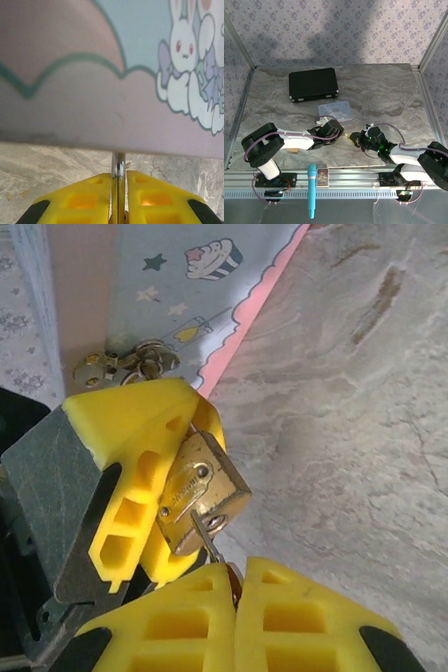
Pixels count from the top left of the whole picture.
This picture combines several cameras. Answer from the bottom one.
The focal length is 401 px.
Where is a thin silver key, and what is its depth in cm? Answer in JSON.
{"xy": [207, 536], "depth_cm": 10.9}
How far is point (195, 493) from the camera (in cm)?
11.7
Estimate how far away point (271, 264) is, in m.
0.129
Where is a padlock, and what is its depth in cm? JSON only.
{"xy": [201, 492], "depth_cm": 11.6}
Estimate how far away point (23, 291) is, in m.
0.737
